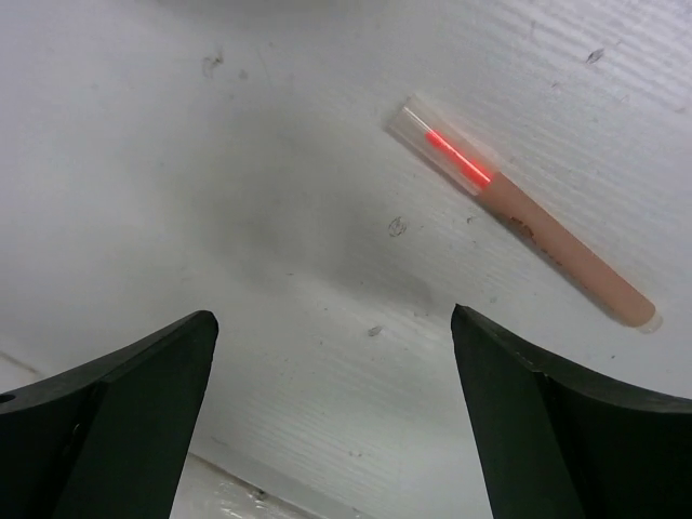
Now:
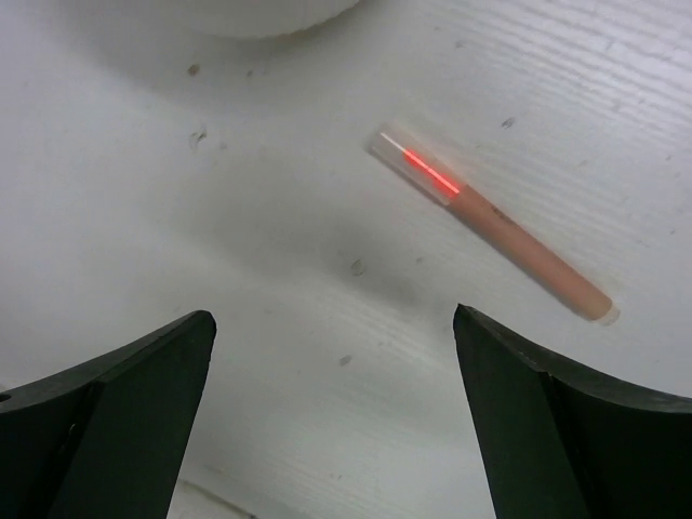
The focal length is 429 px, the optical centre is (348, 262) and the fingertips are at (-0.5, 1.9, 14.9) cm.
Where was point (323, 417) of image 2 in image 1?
[340, 395]
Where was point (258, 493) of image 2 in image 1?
[267, 468]
